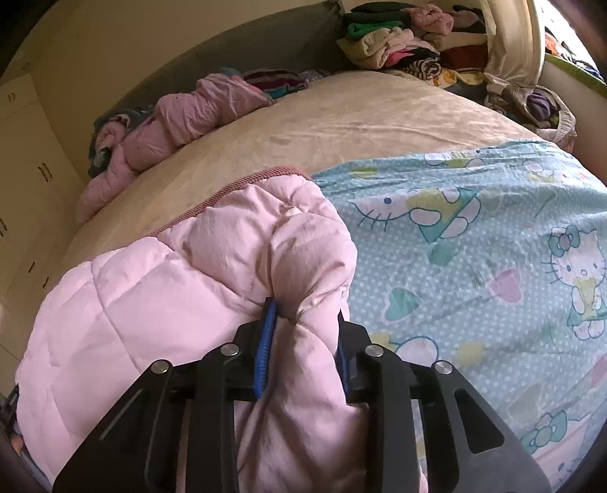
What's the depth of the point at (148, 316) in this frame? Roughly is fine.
0.12 m
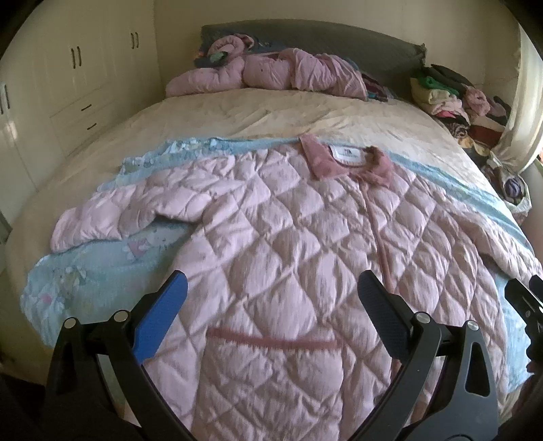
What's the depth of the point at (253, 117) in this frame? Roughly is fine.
0.75 m
